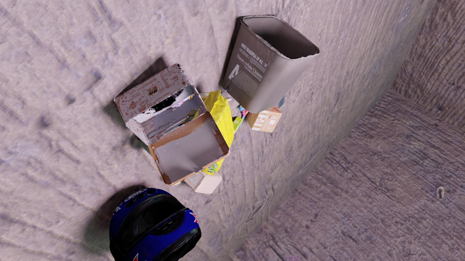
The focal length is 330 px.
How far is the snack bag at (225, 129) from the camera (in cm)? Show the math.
Edge pixels: (216, 90), (213, 174)
Real size ≈ 24.6 cm
Apparent size = √((216 - 213)² + (174 - 90)²) = 84 px
Distance from the camera = focal length · real size / apparent size = 330 · 24.6 / 84 = 96.6 cm
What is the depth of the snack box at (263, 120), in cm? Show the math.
Edge pixels: (245, 116), (280, 116)
Real size ≈ 13.4 cm
Apparent size = 280 - 245 = 35 px
Distance from the camera = focal length · real size / apparent size = 330 · 13.4 / 35 = 126.3 cm
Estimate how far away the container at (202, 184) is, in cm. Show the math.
Edge pixels: (183, 180), (219, 184)
Real size ≈ 13.3 cm
Apparent size = √((219 - 183)² + (184 - 180)²) = 36 px
Distance from the camera = focal length · real size / apparent size = 330 · 13.3 / 36 = 121.9 cm
